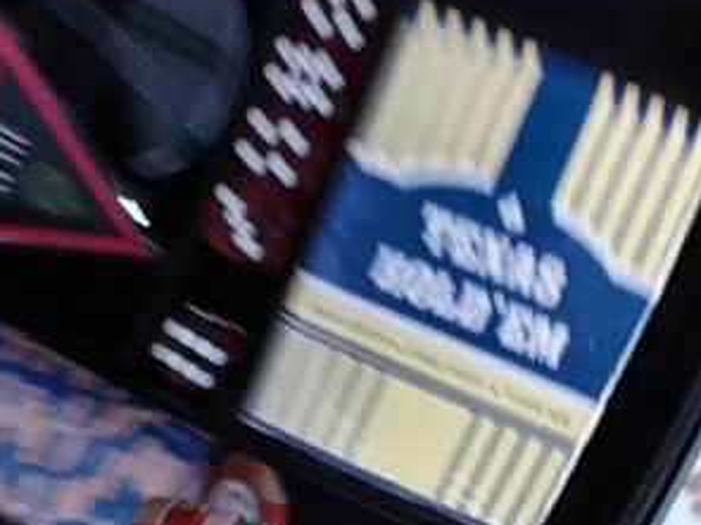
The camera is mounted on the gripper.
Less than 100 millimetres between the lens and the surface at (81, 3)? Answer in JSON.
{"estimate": false}
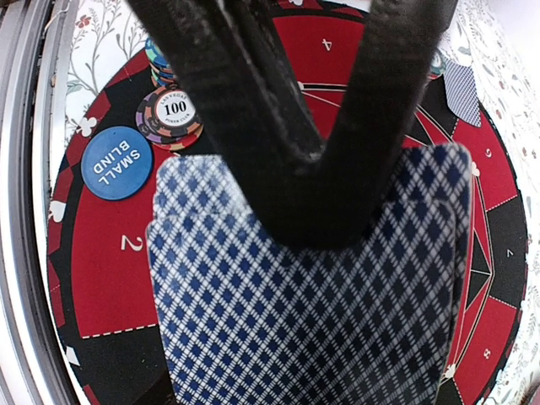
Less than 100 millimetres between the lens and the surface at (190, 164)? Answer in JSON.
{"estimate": true}
